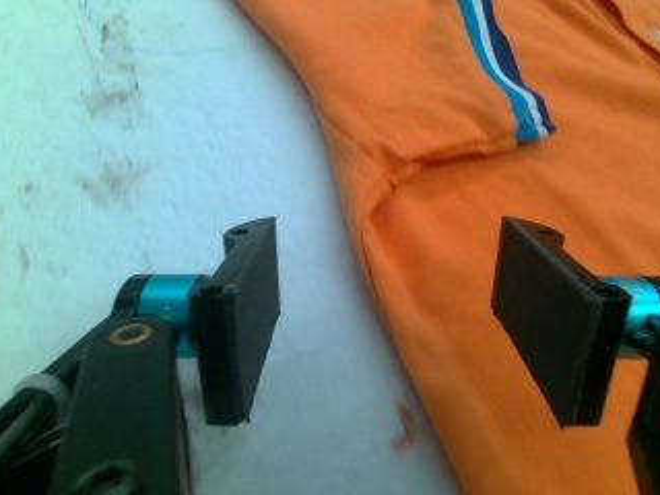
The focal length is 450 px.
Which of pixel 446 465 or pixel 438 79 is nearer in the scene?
pixel 446 465

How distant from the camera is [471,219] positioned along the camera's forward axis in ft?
0.475

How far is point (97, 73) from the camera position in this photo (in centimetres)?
16.1

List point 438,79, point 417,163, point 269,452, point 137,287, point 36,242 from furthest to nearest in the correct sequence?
point 438,79, point 417,163, point 36,242, point 269,452, point 137,287

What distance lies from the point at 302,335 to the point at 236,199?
0.049 metres

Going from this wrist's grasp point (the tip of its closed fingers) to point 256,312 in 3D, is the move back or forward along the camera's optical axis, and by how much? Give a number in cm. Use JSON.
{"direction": "back", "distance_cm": 2.9}

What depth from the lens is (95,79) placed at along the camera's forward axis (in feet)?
0.524

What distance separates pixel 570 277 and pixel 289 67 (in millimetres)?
140

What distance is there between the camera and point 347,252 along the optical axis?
0.134m

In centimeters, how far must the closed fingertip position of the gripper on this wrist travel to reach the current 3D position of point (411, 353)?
2.2

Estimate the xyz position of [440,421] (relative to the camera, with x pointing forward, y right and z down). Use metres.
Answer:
(0.109, 0.027, 0.043)

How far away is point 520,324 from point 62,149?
0.457 feet

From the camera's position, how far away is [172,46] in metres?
0.175

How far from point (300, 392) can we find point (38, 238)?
8.2 centimetres

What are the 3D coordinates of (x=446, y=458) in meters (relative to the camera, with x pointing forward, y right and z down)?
(0.106, 0.028, 0.051)

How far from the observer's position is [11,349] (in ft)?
0.350

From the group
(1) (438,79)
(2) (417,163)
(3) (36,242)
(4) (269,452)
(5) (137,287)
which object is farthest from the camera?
(1) (438,79)

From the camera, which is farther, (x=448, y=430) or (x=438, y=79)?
(x=438, y=79)

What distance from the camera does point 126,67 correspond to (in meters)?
0.165

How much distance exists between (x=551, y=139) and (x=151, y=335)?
0.161m

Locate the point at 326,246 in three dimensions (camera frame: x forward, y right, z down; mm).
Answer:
(134, -1, 0)

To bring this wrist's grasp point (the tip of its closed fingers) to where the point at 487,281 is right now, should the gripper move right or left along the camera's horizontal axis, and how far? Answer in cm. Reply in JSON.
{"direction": "right", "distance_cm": 3.3}

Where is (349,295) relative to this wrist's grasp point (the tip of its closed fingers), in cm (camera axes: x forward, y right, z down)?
(1.3, -0.9, 0.6)

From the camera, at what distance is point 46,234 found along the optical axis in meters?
0.124

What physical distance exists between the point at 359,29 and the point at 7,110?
5.11 inches

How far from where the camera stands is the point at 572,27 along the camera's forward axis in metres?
0.221
